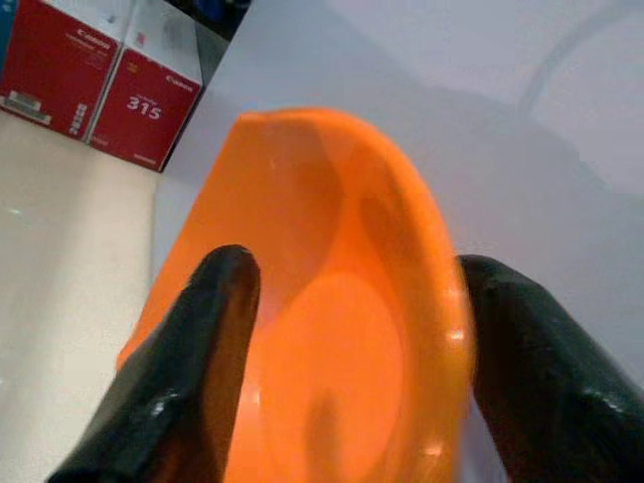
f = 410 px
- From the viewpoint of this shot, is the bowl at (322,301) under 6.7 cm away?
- No
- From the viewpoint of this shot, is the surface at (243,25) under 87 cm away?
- Yes
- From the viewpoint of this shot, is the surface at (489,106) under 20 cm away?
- Yes
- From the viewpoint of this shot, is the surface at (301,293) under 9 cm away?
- No
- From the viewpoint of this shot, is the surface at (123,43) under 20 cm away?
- No
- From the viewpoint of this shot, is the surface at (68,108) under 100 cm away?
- Yes
